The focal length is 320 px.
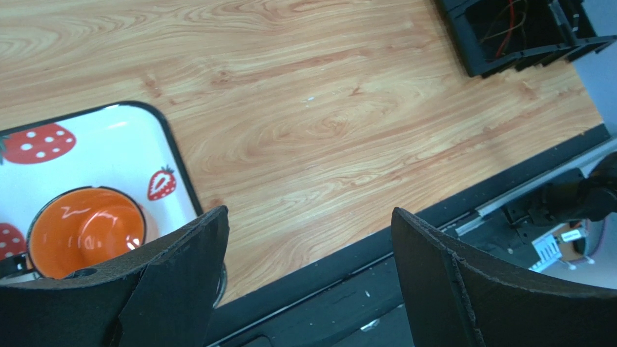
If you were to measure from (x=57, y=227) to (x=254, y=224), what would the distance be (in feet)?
0.644

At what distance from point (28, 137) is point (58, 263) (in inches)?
6.20

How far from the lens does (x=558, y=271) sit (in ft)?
1.654

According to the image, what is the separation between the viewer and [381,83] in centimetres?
50.0

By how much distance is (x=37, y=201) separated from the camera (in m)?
0.340

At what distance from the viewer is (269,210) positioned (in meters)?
0.408

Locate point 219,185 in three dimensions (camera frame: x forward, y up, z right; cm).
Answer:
(39.7, -1.5, -11.2)

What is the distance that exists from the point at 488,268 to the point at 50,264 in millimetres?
335

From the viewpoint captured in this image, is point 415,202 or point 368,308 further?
point 415,202

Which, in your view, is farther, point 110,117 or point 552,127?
point 552,127

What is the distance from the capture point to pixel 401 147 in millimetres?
482

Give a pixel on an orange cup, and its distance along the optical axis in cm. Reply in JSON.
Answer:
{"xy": [86, 231], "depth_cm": 33.5}

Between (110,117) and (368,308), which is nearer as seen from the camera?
(110,117)

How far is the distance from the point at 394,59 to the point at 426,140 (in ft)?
0.471

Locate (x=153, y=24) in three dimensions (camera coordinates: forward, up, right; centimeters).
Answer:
(42.2, 19.8, -20.7)

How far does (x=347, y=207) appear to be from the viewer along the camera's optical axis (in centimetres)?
43.7

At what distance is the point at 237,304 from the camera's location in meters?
0.377

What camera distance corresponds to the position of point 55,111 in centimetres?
36.7
